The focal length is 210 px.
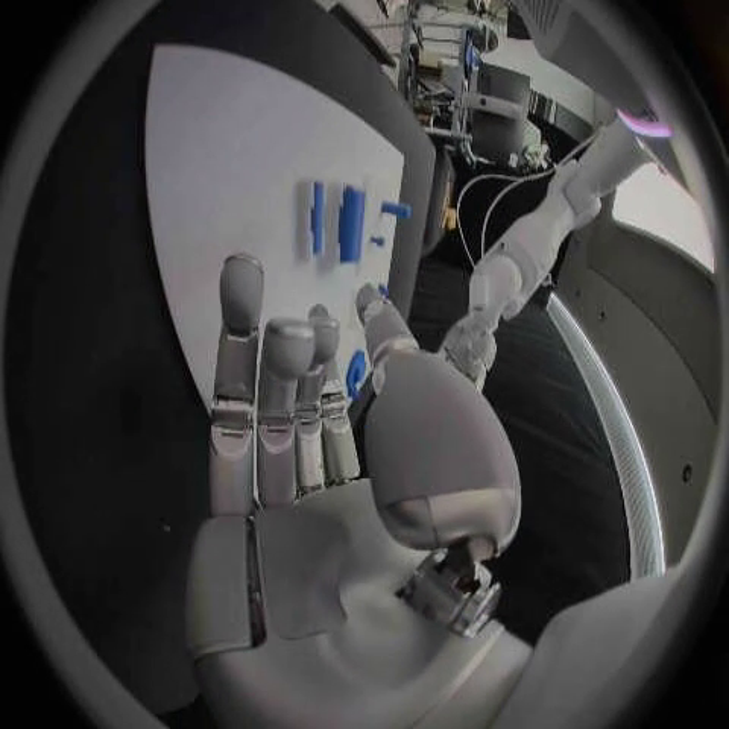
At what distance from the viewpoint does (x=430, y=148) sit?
1.511 feet

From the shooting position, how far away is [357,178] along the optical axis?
0.206 meters

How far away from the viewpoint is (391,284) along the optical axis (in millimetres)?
485

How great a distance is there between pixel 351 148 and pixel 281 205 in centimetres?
11.5

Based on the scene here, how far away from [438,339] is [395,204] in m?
1.349

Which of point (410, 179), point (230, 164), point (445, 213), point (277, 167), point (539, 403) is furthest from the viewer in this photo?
point (445, 213)

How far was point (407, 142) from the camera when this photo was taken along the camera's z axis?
0.307 m

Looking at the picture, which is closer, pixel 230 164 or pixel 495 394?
pixel 230 164

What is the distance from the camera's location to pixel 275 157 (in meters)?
0.110

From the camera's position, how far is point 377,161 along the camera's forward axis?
23.4cm

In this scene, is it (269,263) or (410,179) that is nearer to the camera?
(269,263)

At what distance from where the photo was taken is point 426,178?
1.655 feet

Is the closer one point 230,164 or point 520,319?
point 230,164

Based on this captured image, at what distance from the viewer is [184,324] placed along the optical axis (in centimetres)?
9.3

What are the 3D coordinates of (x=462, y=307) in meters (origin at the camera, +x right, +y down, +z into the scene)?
(1.062, -0.465, 1.903)

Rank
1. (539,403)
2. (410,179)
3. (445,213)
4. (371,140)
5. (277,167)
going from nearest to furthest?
(277,167), (371,140), (410,179), (539,403), (445,213)

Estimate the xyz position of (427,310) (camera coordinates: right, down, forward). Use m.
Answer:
(0.637, -0.397, 1.797)

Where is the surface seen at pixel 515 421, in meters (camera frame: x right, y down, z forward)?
(0.951, 0.277, 1.004)

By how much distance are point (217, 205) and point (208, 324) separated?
0.194 ft

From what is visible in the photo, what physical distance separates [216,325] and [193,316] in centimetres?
1.9

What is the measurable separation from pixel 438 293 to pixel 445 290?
0.538ft

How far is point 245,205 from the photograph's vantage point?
106 mm

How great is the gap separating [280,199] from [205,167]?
0.062 metres
